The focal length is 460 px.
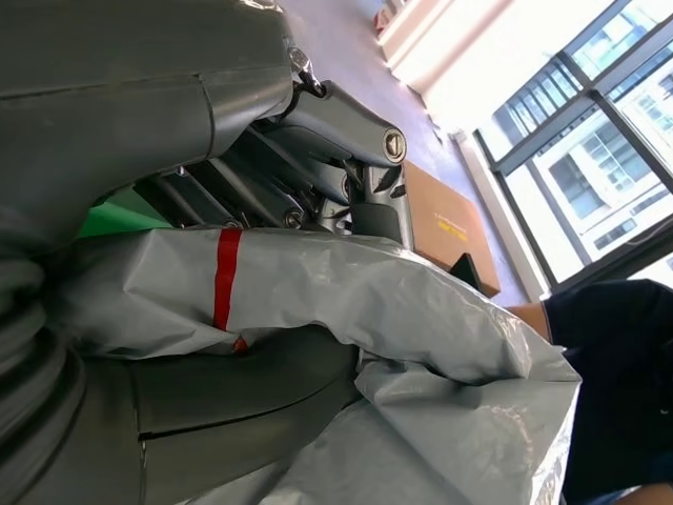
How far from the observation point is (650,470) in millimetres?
657

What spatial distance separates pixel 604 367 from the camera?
73.5 cm

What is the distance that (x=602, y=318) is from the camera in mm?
754

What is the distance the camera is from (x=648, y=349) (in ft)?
2.258

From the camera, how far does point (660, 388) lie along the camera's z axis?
66.2 centimetres

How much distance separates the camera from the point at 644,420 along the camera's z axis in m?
0.672

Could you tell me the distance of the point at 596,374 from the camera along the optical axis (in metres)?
0.742

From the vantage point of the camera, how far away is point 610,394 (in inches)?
28.39
